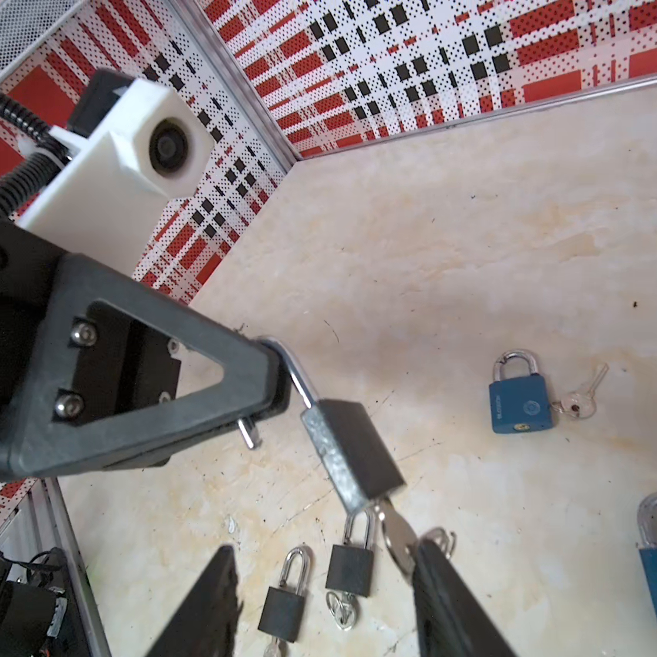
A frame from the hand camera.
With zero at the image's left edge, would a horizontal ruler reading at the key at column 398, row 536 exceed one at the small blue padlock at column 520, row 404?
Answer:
no
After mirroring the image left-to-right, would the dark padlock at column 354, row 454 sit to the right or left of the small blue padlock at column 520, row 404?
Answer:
right
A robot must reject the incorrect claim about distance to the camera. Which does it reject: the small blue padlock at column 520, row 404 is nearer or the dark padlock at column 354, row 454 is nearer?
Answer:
the small blue padlock is nearer
